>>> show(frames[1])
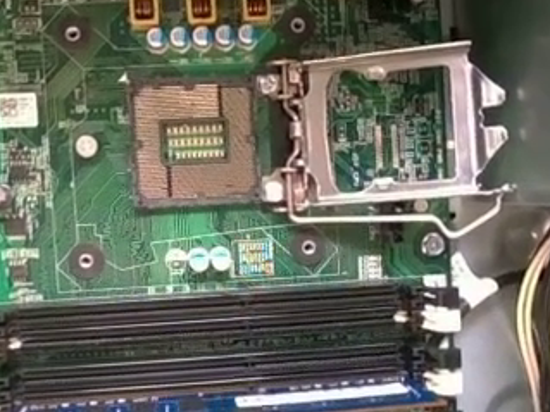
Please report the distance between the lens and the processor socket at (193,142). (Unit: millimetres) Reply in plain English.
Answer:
The processor socket at (193,142) sits 228 mm from the camera.
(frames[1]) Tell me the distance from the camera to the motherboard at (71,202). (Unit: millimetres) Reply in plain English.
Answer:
In camera coordinates, the motherboard at (71,202) has a depth of 228 mm.
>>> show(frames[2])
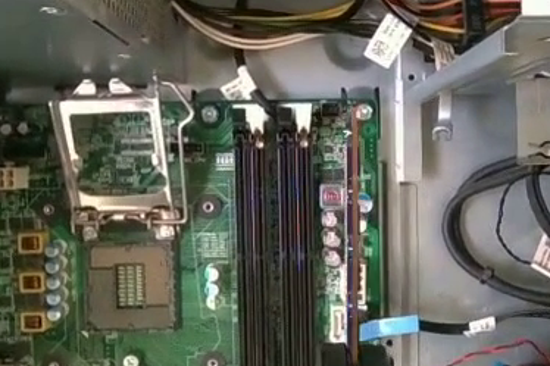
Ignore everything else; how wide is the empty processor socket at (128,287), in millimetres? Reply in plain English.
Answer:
Side to side, the width of the empty processor socket at (128,287) is about 41 mm.
